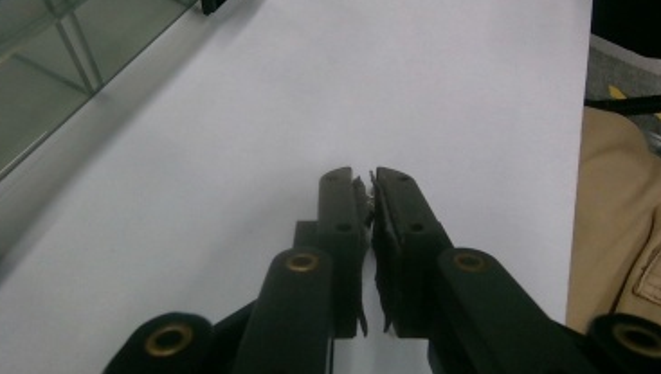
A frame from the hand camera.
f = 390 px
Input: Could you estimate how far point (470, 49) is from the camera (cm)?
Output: 16.1
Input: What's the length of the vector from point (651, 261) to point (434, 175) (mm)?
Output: 198
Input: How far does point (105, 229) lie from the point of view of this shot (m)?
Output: 0.099
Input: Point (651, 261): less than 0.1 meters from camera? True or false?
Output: false
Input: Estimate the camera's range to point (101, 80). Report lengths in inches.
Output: 4.4
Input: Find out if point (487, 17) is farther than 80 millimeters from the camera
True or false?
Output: true
